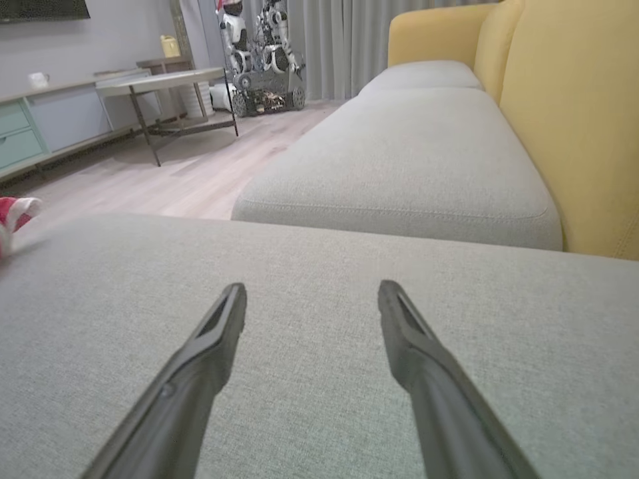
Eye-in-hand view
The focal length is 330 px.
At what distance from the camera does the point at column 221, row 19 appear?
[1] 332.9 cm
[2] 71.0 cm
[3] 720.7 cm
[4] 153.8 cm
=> [1]
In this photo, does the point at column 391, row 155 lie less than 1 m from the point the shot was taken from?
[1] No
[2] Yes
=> [2]
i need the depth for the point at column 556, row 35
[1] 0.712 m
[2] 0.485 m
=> [1]
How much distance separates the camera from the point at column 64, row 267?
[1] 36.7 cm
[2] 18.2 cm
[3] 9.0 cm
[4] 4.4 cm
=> [1]
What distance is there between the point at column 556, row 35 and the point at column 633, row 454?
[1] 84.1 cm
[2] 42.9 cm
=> [1]
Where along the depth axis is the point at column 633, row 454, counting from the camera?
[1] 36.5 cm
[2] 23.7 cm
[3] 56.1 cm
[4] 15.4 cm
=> [4]
